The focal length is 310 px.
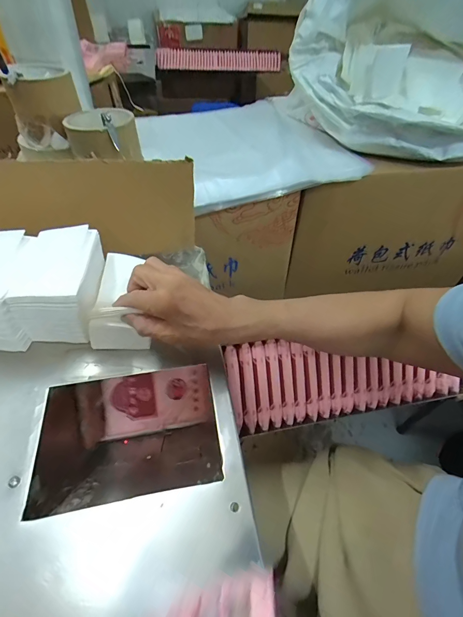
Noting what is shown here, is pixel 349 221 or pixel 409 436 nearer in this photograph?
pixel 349 221

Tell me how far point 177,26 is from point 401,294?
2.01 metres

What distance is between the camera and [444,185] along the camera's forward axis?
576 millimetres

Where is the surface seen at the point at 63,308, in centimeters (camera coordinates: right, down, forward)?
(-17.1, 0.0, 31.6)

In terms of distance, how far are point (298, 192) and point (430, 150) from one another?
231 mm

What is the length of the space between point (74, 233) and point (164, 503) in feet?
0.97

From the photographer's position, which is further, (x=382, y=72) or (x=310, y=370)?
(x=382, y=72)

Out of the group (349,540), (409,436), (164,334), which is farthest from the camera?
(409,436)

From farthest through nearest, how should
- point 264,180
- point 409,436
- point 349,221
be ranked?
point 409,436, point 349,221, point 264,180

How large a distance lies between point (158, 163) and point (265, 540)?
0.50 m

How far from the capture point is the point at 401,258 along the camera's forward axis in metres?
0.71

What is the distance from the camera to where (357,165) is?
54.0cm

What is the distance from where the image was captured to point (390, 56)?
0.46 metres

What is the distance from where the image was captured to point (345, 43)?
1.694ft

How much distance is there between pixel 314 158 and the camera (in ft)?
1.83

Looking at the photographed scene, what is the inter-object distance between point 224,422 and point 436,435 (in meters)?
0.96

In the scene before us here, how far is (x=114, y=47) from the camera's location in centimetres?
107.1

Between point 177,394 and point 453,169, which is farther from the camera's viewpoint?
point 453,169

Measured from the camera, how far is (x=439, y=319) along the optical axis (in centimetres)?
28.9

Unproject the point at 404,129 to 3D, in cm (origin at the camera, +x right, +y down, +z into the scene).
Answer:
(28.3, -29.3, 50.5)

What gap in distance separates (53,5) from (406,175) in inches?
24.64

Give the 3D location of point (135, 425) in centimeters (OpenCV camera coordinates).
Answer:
(-14.4, 17.6, 46.6)

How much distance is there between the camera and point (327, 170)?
20.20 inches
